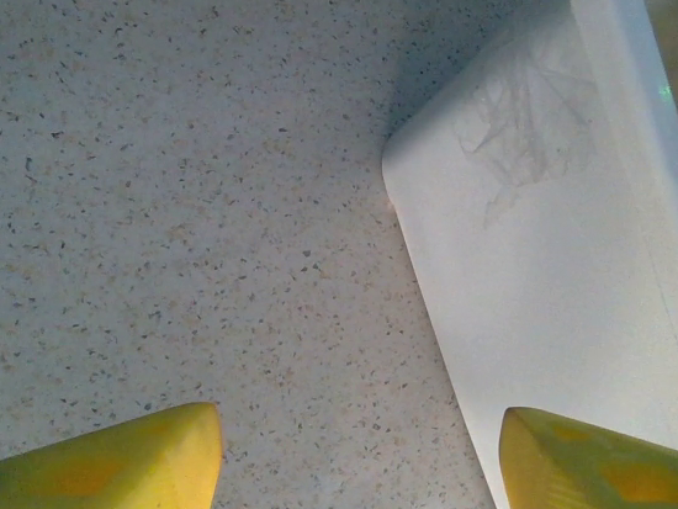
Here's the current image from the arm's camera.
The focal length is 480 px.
| the point at <296, 256> depth (from camera) | 262 mm |
| the point at <202, 158> → the point at <127, 409> length | 128 mm |
| the point at <457, 164>–the point at <528, 308> distance | 70 mm |
| the point at <32, 318> ↔ the point at <552, 99> distance | 231 mm |
| farther from viewpoint the point at <202, 158> vs the point at <528, 308> | The point at <202, 158> |
